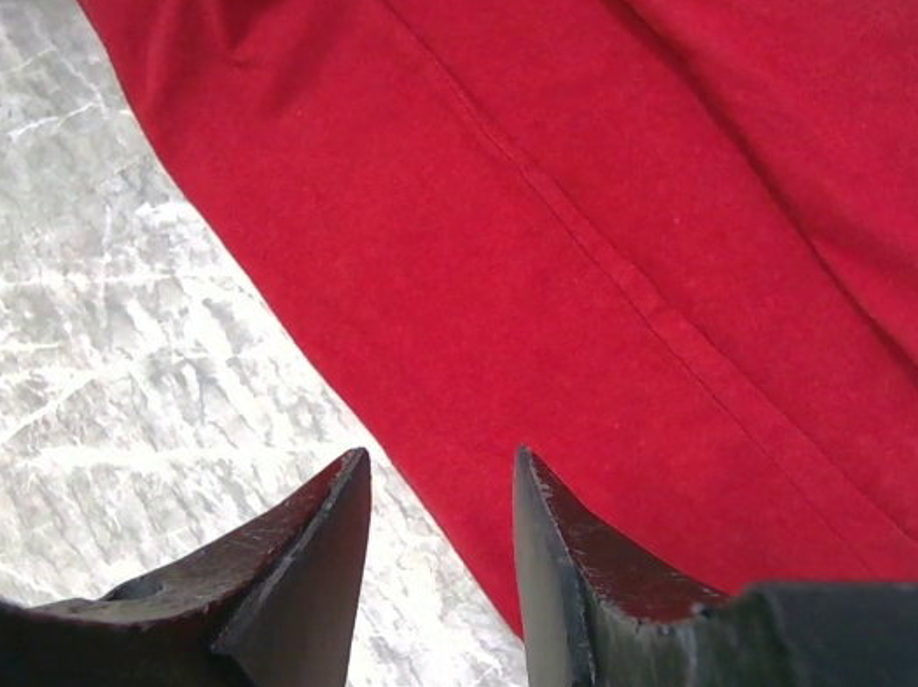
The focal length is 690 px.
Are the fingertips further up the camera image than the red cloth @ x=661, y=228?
nope
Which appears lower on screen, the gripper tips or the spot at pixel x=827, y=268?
the gripper tips
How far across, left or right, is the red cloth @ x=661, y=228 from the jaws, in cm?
right: 7.4 cm
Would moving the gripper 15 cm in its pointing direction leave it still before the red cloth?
nope
